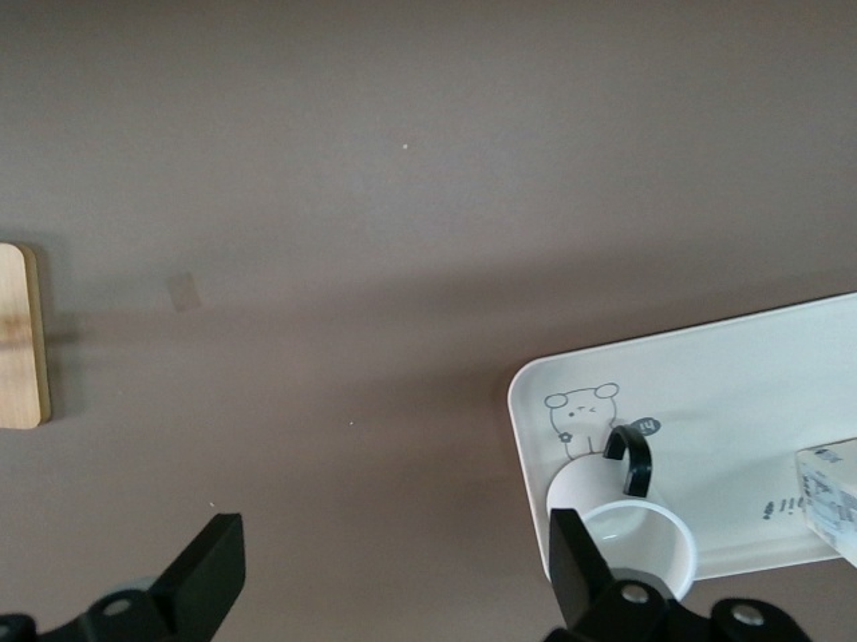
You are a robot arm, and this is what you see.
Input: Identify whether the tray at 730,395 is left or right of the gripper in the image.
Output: right
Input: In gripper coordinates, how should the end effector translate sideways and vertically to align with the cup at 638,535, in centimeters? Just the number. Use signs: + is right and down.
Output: [18.3, 13.7]
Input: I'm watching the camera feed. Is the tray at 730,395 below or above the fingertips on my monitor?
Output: above
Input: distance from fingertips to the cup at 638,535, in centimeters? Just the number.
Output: 34.6
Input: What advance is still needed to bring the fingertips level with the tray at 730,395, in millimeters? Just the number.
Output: 246
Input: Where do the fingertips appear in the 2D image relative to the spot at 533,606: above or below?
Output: above
